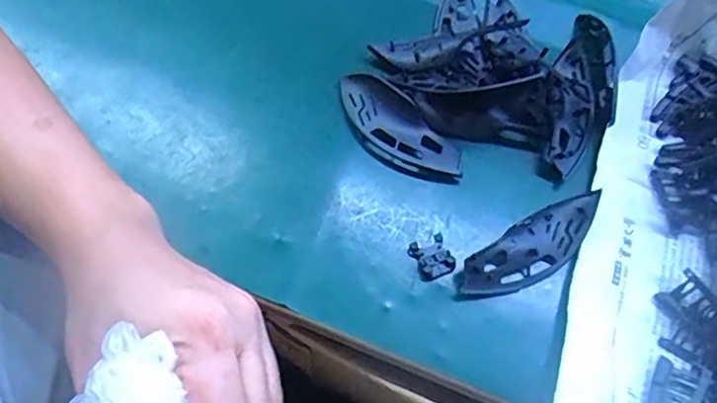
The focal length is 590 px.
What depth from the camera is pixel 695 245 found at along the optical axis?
371mm

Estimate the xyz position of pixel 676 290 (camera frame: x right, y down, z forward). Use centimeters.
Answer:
(19.0, 5.4, 35.5)

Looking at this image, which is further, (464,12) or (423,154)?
(464,12)

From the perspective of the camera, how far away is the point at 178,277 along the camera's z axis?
284 mm

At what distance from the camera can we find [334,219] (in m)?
0.367

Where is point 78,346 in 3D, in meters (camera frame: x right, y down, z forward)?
(-0.128, 0.066, 0.271)

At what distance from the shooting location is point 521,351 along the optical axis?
0.342 meters

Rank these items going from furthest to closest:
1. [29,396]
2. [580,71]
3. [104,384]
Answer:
[580,71]
[29,396]
[104,384]

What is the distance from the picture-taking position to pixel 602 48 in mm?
409

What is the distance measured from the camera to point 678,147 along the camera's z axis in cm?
39.8

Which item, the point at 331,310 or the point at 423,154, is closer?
the point at 331,310

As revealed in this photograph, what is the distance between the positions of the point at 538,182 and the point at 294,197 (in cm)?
15.9

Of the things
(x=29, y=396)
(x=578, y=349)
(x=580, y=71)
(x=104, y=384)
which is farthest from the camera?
(x=580, y=71)

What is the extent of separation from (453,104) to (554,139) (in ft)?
0.233

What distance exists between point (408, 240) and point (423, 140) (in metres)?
0.070

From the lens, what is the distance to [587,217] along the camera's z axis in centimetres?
36.2

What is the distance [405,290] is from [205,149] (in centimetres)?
16.1

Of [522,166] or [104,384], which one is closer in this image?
[104,384]

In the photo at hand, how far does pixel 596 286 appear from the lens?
35.8 cm

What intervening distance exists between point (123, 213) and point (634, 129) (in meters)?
0.342

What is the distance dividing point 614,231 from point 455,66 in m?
0.153

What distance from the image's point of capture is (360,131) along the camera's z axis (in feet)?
1.287

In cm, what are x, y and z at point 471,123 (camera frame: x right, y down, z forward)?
(7.6, -5.2, 39.9)
